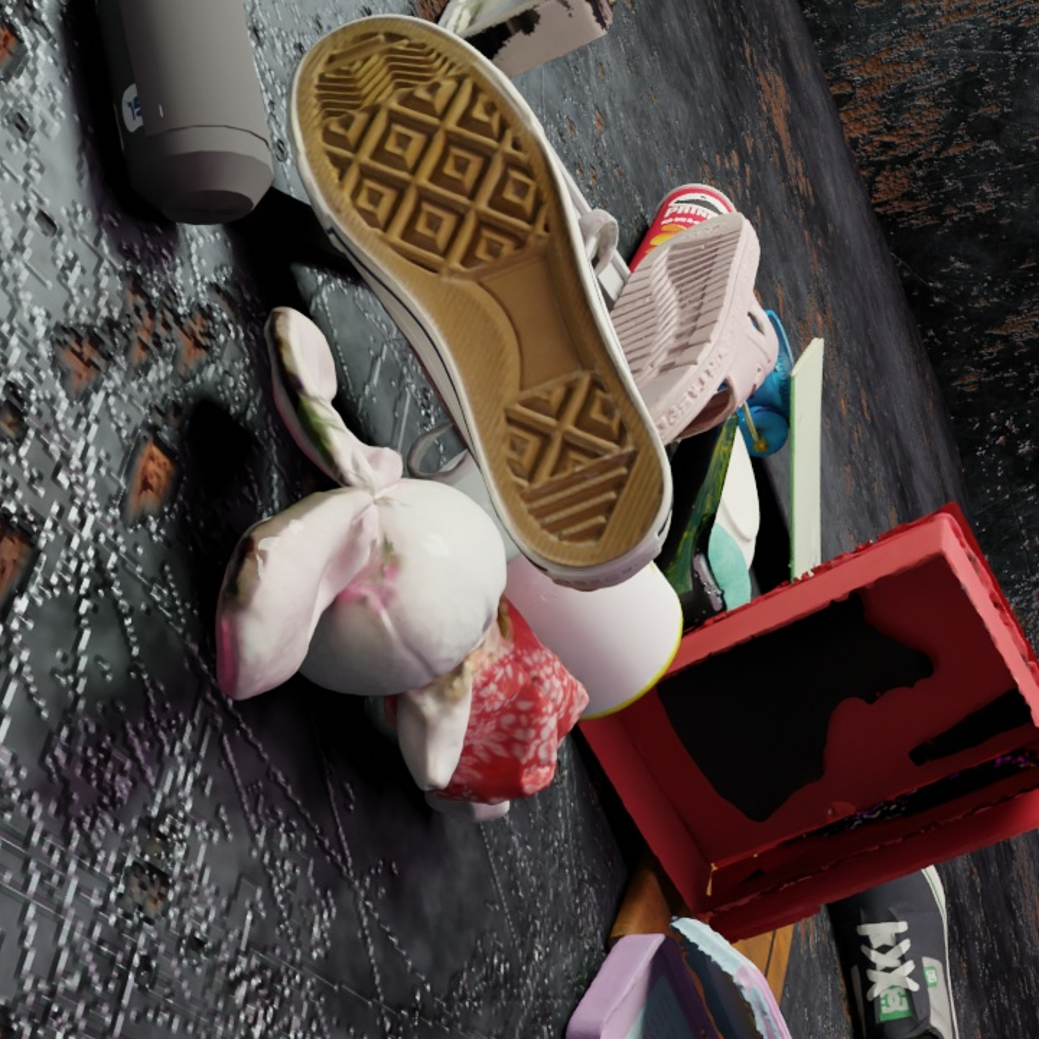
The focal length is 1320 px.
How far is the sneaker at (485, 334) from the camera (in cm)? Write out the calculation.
Edges: (343, 25), (656, 556)
Physical size parallel to the image plane ≈ 23.7 cm
Size in pixels = √((656 - 343)² + (556 - 25)²) = 616 px
Depth = focal length × physical size / size in pixels = 1320 × 23.7 / 616 = 50.8 cm
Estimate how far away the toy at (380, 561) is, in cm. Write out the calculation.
Edges: (269, 347), (588, 702)
Physical size parallel to the image plane ≈ 16.2 cm
Size in pixels = √((588 - 269)² + (702 - 347)²) = 477 px
Depth = focal length × physical size / size in pixels = 1320 × 16.2 / 477 = 44.8 cm
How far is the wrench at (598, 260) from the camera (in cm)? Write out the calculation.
Edges: (534, 115), (679, 440)
Physical size parallel to the image plane ≈ 20.0 cm
Size in pixels = √((679 - 534)² + (440 - 115)²) = 356 px
Depth = focal length × physical size / size in pixels = 1320 × 20.0 / 356 = 74.2 cm
